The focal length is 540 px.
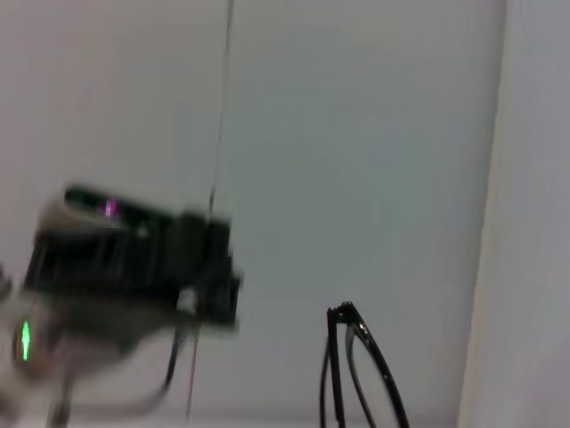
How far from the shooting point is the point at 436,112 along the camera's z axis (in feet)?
2.335

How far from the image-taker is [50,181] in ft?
1.970

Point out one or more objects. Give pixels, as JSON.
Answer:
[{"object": "glasses", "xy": [355, 374]}]

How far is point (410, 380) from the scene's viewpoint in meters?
0.713

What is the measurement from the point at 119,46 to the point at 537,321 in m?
0.556

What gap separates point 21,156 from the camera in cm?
59.1

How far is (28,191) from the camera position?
595mm

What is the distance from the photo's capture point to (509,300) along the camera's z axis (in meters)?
0.648

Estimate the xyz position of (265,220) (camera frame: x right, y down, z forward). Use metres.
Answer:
(-0.031, 0.006, 0.663)

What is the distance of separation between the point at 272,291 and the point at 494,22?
1.512 ft

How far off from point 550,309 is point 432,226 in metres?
0.181

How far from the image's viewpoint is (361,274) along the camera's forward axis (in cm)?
69.8

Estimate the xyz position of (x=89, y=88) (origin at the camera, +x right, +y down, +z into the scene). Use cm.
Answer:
(-22.4, -14.1, 60.4)

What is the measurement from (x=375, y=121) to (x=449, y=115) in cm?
10.4

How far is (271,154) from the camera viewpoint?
66.1 centimetres
